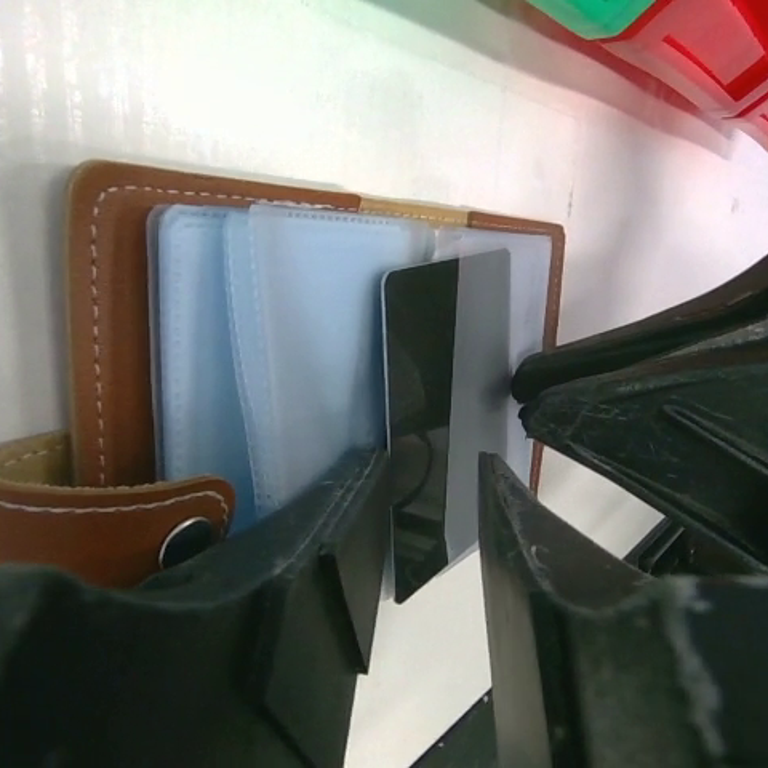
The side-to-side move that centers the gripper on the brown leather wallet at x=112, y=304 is 4.6 cm to the left.
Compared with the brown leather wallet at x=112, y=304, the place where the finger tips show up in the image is lower.
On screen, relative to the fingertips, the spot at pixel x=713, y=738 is lower.
